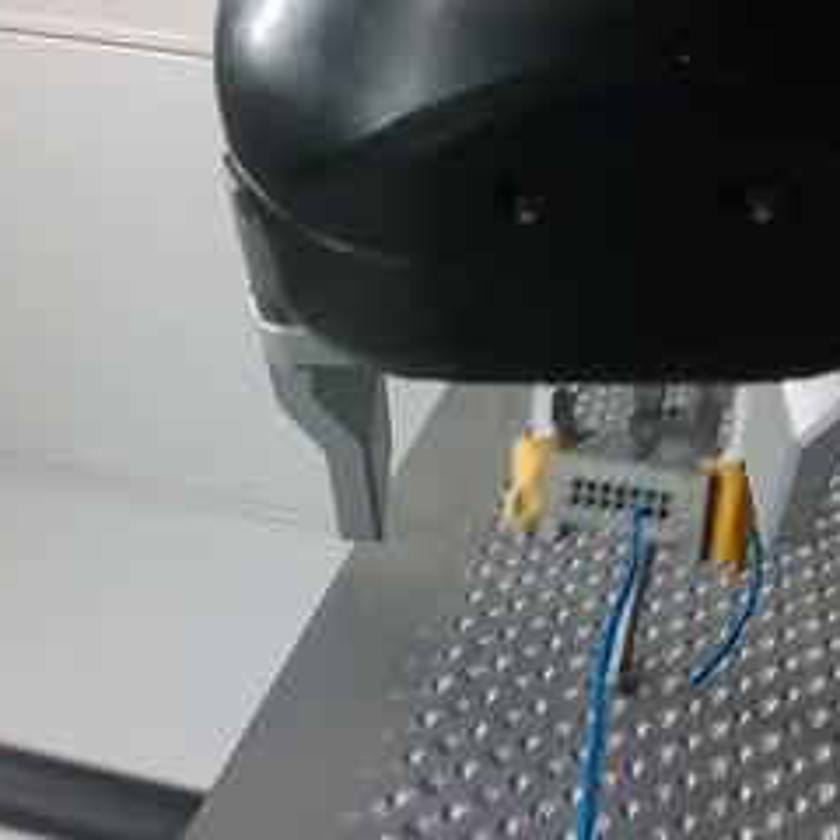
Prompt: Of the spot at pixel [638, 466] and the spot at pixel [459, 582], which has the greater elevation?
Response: spot at pixel [638, 466]

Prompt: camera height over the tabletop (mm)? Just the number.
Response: 296

